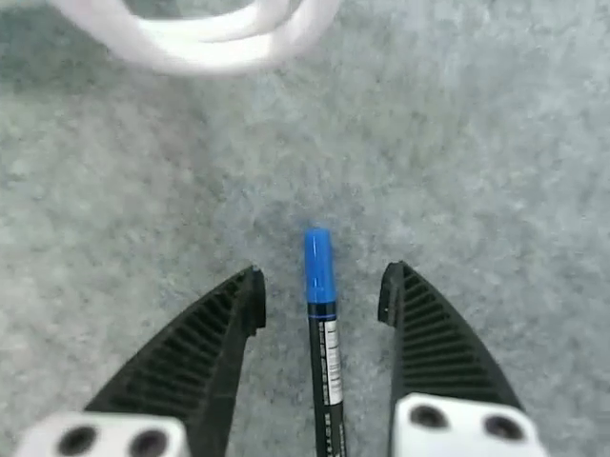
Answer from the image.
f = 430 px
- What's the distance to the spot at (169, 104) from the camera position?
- 160 mm.
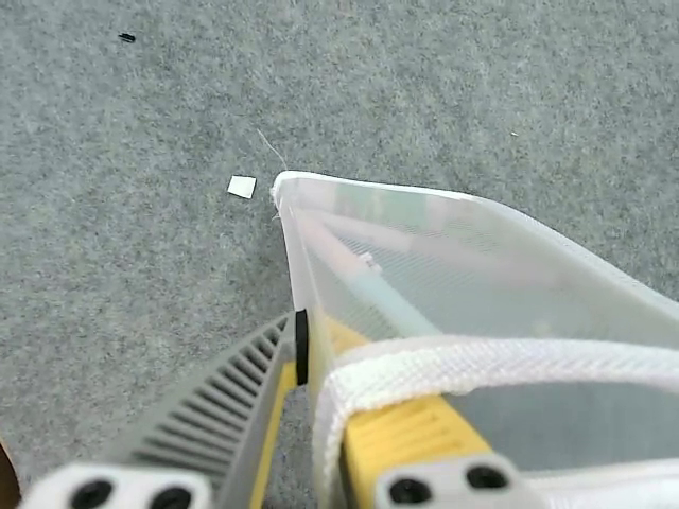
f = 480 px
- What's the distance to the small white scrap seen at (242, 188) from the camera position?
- 284 mm.
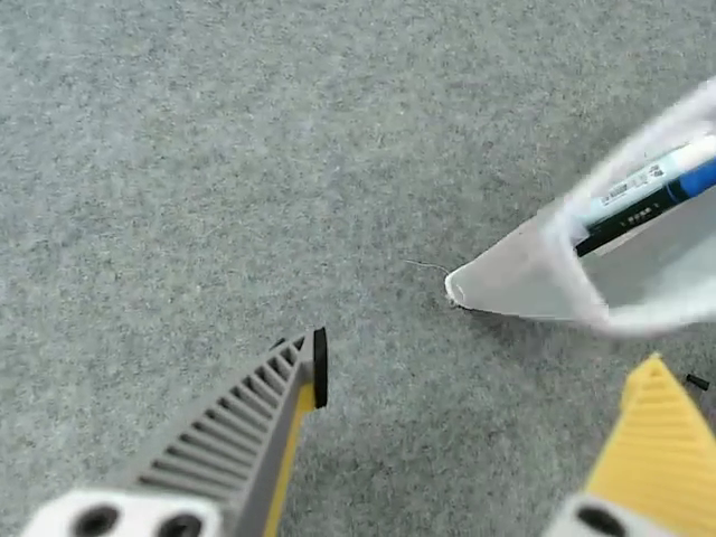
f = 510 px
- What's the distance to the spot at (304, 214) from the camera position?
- 327 mm.
